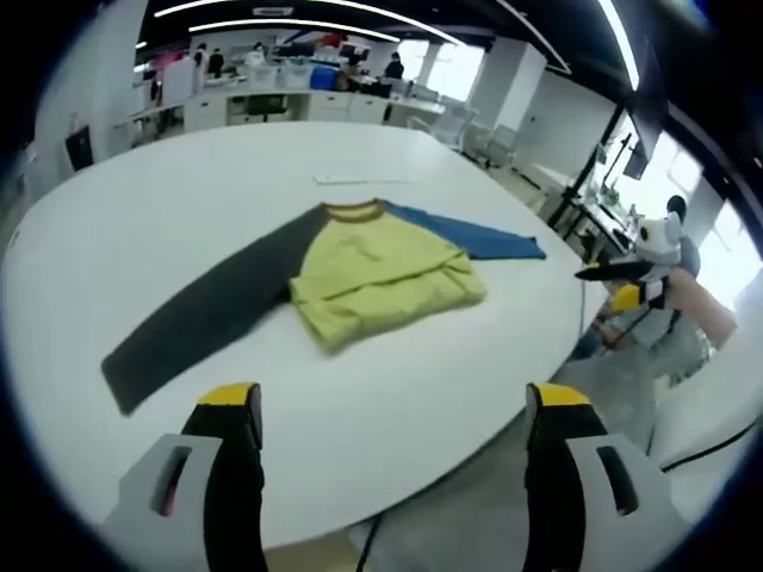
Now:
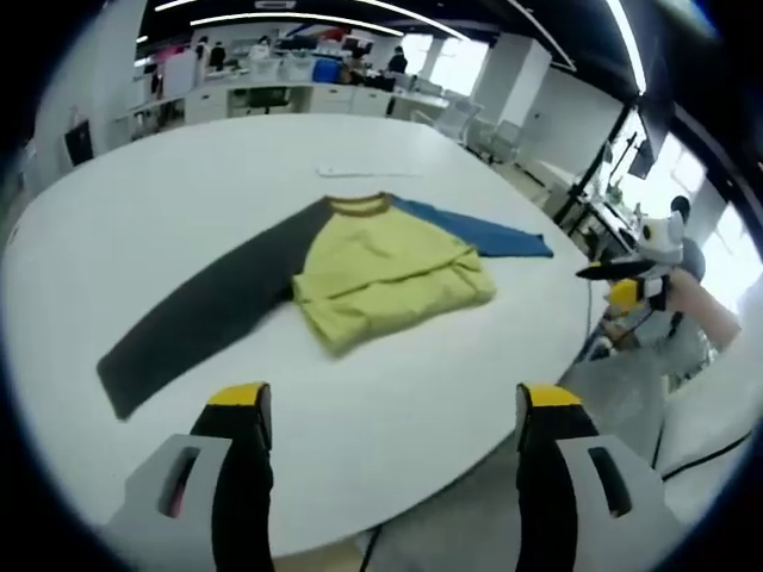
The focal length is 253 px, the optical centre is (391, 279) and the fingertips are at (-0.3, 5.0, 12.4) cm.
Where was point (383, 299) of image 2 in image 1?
[375, 300]
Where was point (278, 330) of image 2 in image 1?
[275, 330]
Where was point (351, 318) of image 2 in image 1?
[344, 319]
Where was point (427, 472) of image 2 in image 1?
[421, 464]
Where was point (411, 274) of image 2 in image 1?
[403, 277]
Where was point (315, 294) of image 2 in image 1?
[311, 295]
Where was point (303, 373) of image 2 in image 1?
[299, 371]
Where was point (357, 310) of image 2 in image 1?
[350, 311]
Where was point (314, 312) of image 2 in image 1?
[310, 314]
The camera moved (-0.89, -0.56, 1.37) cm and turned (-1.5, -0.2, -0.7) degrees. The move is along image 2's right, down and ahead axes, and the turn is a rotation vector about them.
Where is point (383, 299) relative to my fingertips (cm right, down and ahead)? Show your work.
Match in image 1: (375, 300)
Lens distortion: small
Without the rotation = (375, 300) rotated by (1.5, 0.2, 0.7) degrees = (376, 293)
Parallax in x = 376 - 383 = -7 px, too small to triangulate
Depth by eye ~ 30.4 cm
Right of the camera = (x - centre x) * depth / focal length = (383 - 391) * 30.4 / 253 = -1.0 cm
Down from the camera = (y - centre y) * depth / focal length = (299 - 279) * 30.4 / 253 = 2.4 cm
From the fingertips = (right, down, depth) - fingertips = (-1.0, 2.4, 30.4) - (-0.3, 5.0, 12.4) = (-0.7, -2.6, 18.0) cm
Would closing now pinch that exact spot? no
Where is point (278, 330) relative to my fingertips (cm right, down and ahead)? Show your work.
Match in image 1: (275, 330)
Lens distortion: small
Without the rotation = (275, 330) rotated by (1.5, 0.2, 0.7) degrees = (276, 322)
Parallax in y = 322 - 330 = -8 px, too small to triangulate
Depth by eye ~ 25.9 cm
Right of the camera ~ -12.7 cm
Down from the camera ~ 5.7 cm
From the fingertips = (right, down, depth) - fingertips = (-12.7, 5.7, 25.9) - (-0.3, 5.0, 12.4) = (-12.4, 0.7, 13.5) cm
Would closing now pinch that exact spot? no
